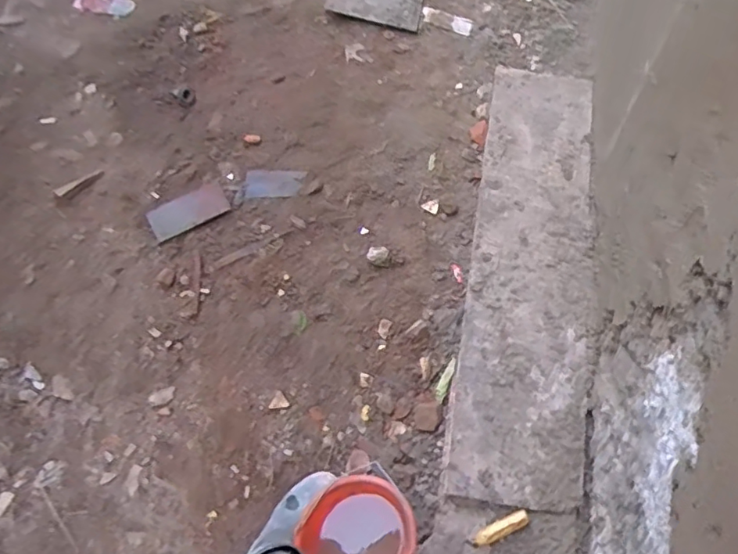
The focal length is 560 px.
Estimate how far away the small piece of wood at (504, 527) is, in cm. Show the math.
Opposite edges: (472, 543), (528, 514)
Actual span ~ 13.5 cm
Span in pixels = sqrt((528 - 472)**2 + (543 - 514)**2) = 63 px
Depth = focal length * actual span / span in pixels = 560 * 13.5 / 63 = 120.0 cm
